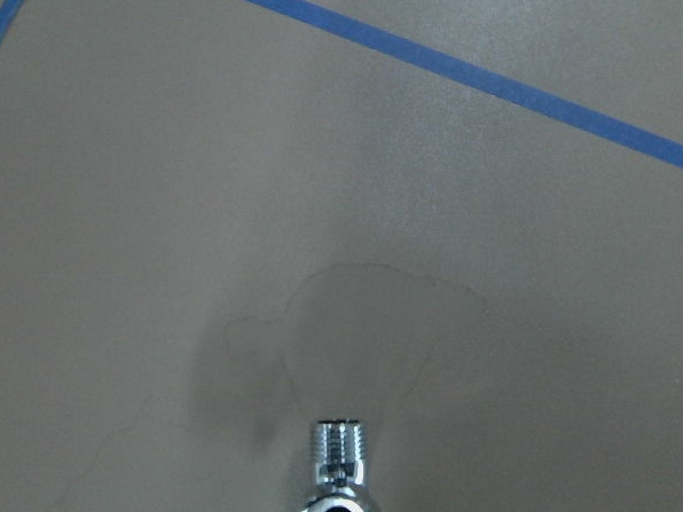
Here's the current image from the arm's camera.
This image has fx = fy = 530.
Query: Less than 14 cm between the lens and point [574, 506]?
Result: Nope
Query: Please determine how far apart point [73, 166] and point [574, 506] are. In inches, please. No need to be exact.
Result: I'd say 10 in.
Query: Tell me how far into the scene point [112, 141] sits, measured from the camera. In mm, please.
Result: That's 233 mm.
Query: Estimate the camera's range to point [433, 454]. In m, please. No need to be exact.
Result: Around 0.21 m.
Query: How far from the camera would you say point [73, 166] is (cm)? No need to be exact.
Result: Depth: 23 cm.
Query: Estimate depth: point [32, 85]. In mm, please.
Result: Its depth is about 237 mm.
